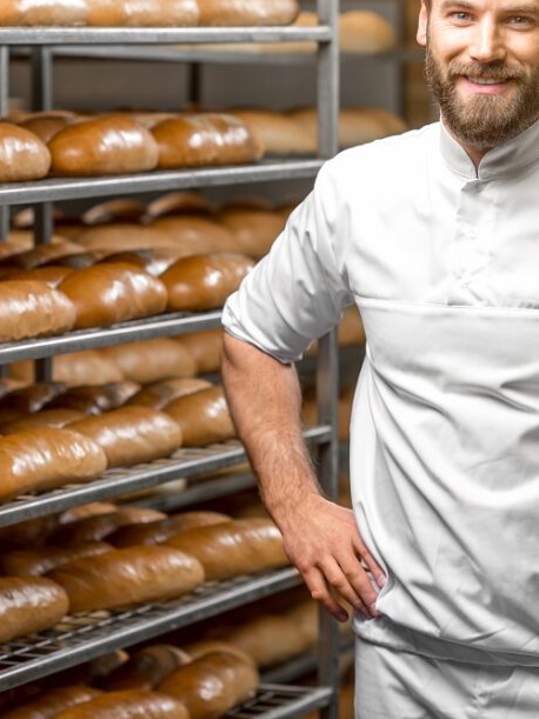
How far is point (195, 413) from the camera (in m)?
3.254
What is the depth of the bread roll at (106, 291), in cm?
301.8
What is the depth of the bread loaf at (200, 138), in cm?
327.7
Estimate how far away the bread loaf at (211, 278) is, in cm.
322.3
